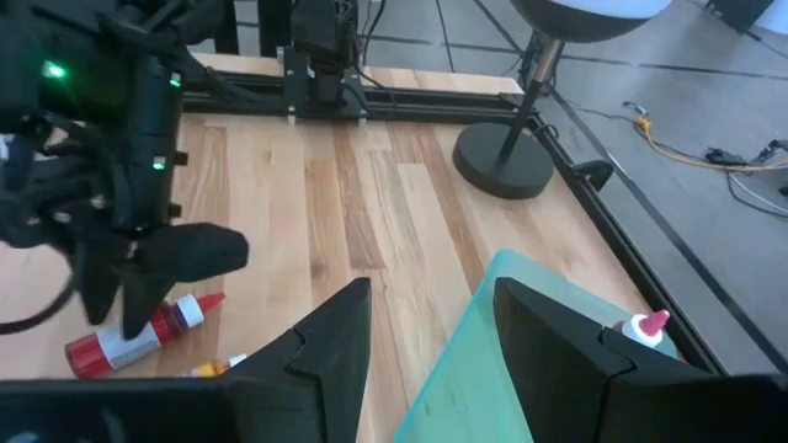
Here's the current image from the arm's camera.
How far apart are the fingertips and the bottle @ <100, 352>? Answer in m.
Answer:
0.324 m
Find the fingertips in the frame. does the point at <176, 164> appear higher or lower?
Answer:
higher
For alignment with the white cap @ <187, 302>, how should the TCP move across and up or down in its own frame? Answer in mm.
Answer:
left by 195 mm / down by 134 mm
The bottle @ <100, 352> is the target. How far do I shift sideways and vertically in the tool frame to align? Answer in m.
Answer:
left by 0.241 m / down by 0.148 m
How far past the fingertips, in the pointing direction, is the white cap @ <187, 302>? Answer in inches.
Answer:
8.3 in
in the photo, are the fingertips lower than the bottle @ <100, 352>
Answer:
no
